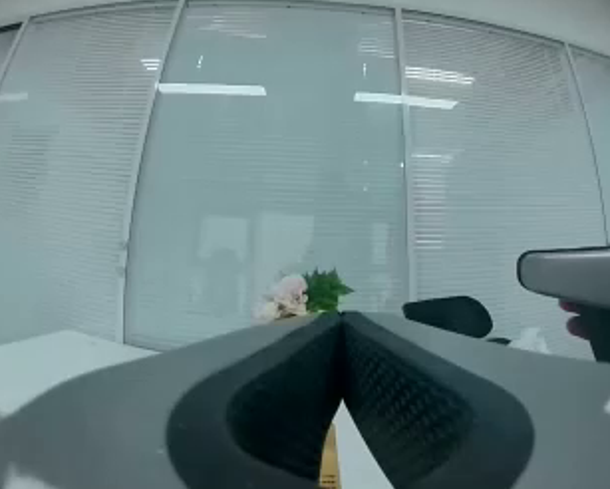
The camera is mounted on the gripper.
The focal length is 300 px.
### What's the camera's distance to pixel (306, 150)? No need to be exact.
It's about 1.12m away.

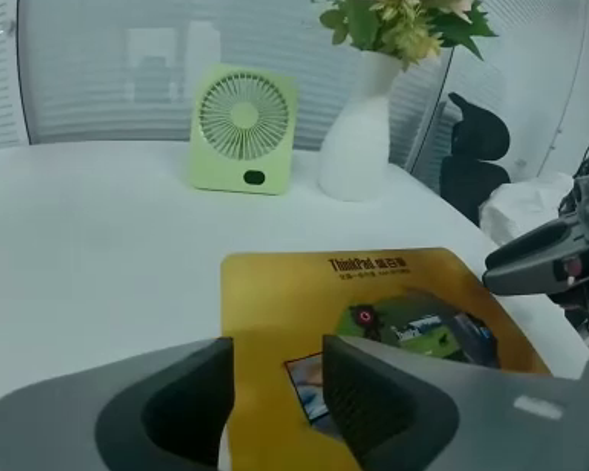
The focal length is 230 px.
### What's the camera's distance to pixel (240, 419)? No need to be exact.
It's about 0.10m away.

